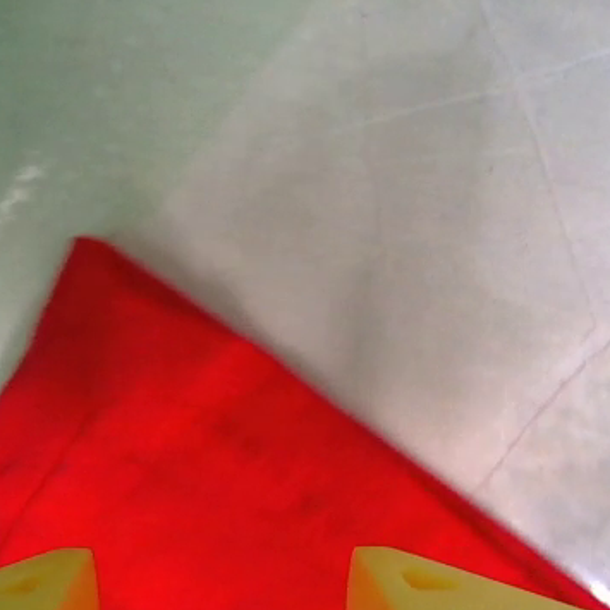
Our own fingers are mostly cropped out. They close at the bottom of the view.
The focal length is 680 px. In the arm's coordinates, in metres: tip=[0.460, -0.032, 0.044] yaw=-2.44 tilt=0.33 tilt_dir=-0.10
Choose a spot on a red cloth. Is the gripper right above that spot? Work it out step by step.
Red cloth: at (152, 439)
Where the gripper would land: (256, 495)
Error right in the picture ≈ -0.019 m
Error up in the picture ≈ 0.010 m
Picture right, in the arm's axes = (cos(yaw), sin(yaw)) = (cos(-2.44), sin(-2.44)) = (-0.764, -0.645)
Picture up, in the arm's axes = (-sin(yaw), cos(yaw)) = (0.645, -0.764)
Move = error right × picture right + error up × picture up = -0.019 × (-0.764, -0.645) + 0.010 × (0.645, -0.764) = (0.021, 0.005) m
Target = tip + move = (0.460, -0.032) + (0.021, 0.005) = (0.481, -0.027) m
Length of the move = √(0.021² + 0.005²) = 0.022 m
Lined up (within 0.02 m)? 0.022 ≥ 0.02, so no
